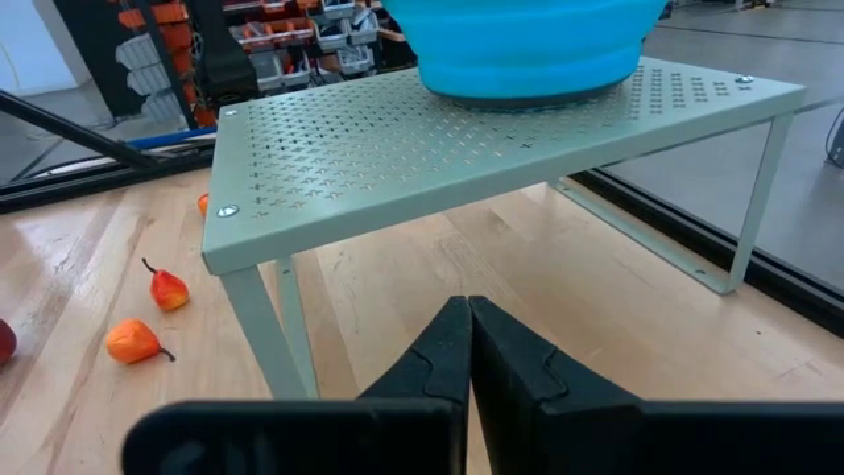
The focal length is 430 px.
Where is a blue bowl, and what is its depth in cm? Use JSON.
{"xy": [503, 50], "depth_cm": 22.0}
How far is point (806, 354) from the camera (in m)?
0.267
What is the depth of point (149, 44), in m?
2.307
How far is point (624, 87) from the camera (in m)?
0.270
